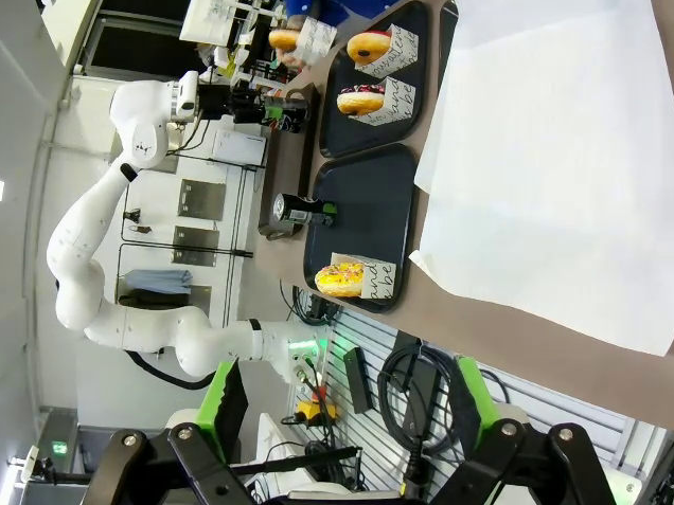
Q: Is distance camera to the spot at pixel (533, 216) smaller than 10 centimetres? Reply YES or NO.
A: NO
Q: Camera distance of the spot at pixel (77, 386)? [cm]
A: ~372.1 centimetres
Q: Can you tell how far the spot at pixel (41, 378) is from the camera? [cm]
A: ~353.2 centimetres
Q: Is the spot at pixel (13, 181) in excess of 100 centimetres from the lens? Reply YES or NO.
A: YES
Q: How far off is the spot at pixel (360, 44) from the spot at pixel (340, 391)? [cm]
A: ~78.7 centimetres
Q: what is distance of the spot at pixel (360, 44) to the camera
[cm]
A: ~54.4 centimetres
